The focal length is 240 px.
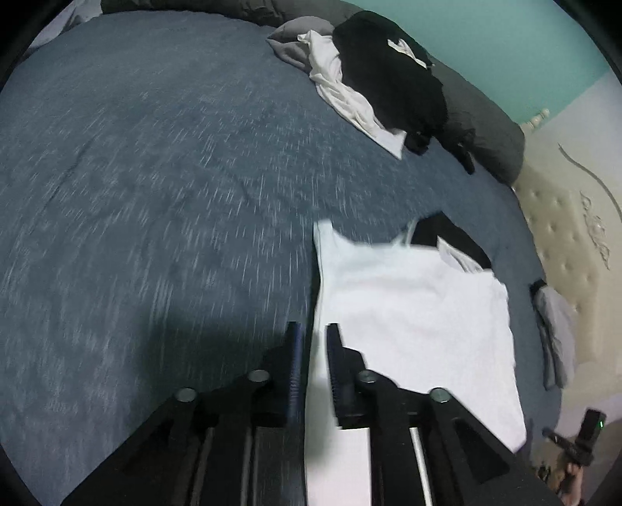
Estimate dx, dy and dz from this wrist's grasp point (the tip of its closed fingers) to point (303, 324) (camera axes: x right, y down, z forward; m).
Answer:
(-0.006, 0.007, 0.035)

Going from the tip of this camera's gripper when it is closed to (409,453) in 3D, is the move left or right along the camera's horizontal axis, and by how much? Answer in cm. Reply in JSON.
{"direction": "right", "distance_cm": 2.5}

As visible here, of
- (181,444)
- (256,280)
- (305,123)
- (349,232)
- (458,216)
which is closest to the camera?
(181,444)

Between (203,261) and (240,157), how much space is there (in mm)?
107

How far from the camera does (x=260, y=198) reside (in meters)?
0.188

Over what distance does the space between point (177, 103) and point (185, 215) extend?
151 mm

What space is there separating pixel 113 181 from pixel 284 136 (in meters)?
0.179

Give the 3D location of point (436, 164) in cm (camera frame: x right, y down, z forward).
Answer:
(28.8, -23.0, 46.5)

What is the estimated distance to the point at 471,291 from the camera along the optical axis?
11.25 inches

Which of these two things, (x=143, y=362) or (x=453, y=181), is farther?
(x=453, y=181)

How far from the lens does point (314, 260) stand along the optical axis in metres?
0.191

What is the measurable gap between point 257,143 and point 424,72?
1.826ft

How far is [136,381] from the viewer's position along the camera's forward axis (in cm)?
9.8

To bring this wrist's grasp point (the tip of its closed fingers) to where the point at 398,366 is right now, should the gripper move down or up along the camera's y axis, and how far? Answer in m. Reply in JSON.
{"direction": "down", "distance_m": 0.054}

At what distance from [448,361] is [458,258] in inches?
5.47

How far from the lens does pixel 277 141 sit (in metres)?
0.226

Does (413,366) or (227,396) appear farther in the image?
(413,366)

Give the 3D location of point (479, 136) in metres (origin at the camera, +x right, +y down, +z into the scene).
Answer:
(0.666, -0.506, 0.673)

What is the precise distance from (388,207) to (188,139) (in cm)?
23.1

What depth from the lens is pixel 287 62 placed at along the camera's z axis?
0.342m

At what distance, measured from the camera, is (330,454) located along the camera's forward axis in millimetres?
130

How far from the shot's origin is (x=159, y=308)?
121mm

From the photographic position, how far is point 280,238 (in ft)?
0.599

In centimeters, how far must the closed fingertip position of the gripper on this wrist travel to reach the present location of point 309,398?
5.6

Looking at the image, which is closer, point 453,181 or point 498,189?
point 453,181

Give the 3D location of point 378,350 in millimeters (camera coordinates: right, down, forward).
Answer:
(55, 70, 182)

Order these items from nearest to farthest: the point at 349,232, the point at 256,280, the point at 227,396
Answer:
the point at 227,396 → the point at 256,280 → the point at 349,232
